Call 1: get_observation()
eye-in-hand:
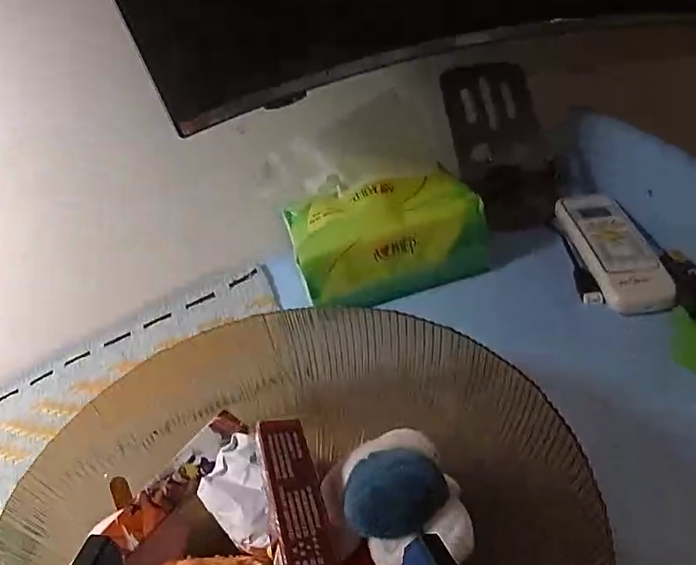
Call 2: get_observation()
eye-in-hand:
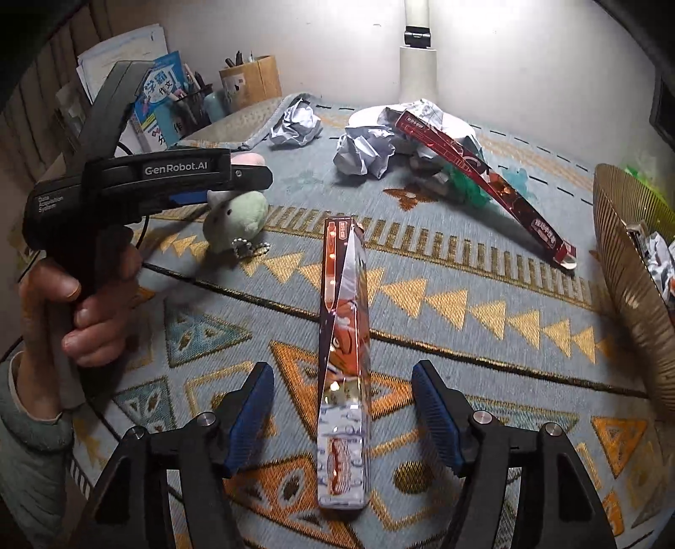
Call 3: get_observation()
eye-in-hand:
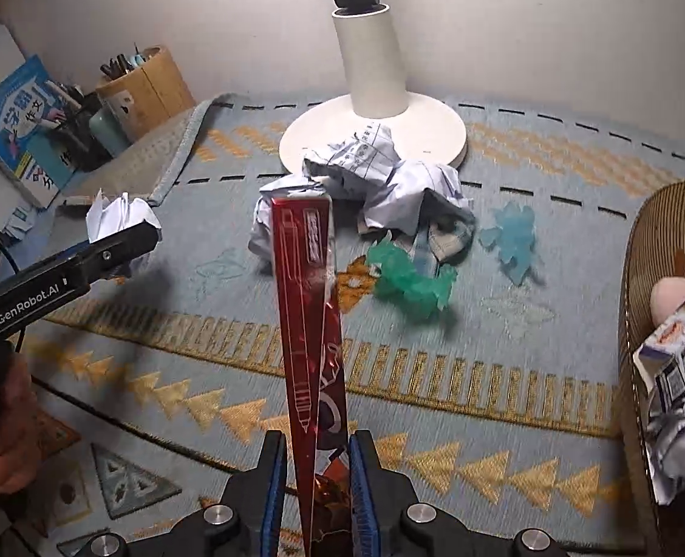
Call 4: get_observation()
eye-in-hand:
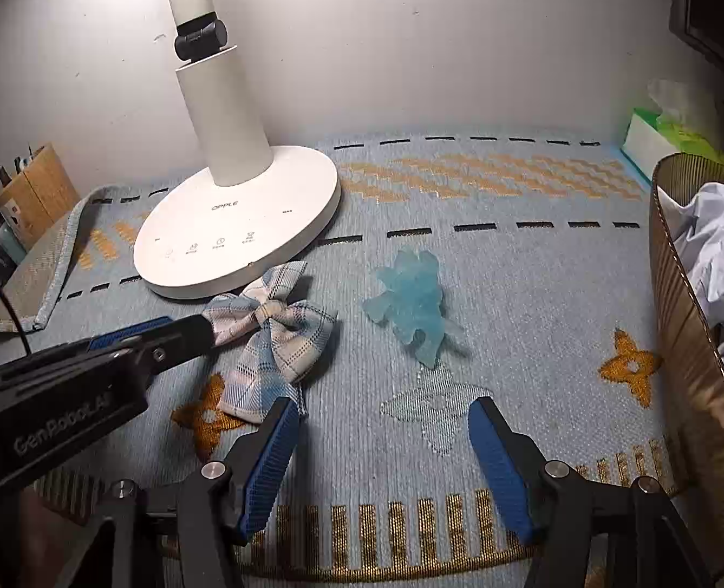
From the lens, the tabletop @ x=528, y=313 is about 148 mm away.
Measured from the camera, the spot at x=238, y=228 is 192 mm away.
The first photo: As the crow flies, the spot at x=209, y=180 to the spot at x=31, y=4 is 198 mm.
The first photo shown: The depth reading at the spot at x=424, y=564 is 97 mm.
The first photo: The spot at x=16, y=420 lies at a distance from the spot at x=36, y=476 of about 188 mm.
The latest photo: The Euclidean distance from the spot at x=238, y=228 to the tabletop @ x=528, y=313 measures 169 mm.
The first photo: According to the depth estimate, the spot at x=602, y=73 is 423 mm from the camera.
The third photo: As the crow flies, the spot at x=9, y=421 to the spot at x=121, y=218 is 144 mm.
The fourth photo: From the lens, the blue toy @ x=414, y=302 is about 142 mm away.
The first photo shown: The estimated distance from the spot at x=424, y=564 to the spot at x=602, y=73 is 470 mm.
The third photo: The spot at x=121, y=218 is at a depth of 206 mm.
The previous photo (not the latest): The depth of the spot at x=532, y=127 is 303 mm.
